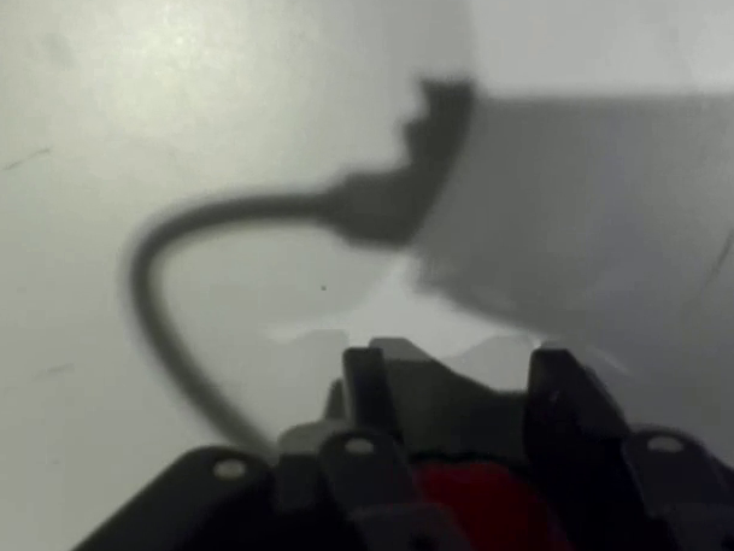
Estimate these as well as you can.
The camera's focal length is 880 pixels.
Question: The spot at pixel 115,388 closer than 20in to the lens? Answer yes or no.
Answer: Yes

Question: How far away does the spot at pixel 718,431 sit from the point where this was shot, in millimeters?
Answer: 188mm

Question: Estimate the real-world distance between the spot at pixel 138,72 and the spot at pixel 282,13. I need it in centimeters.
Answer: 3.2cm

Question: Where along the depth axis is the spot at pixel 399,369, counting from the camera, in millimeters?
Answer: 185mm

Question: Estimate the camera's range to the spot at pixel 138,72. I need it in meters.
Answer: 0.178m

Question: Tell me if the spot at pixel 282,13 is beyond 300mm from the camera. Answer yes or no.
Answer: No

